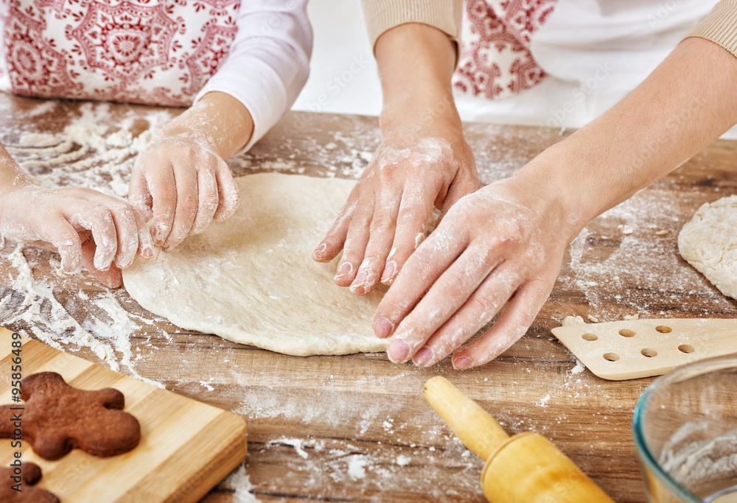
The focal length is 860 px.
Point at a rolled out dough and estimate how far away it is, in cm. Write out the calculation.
Position in the image: (262, 275)
Endpoints: (125, 270), (384, 288)
Size in pixels = sqrt((384 - 125)^2 + (288 - 270)^2) = 260 px
True size: about 26.0 cm
Depth = focal length * true size / size in pixels = 860 * 26.0 / 260 = 86.0 cm
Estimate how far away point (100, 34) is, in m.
1.088
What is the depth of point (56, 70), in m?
1.135
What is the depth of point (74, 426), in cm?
65.3
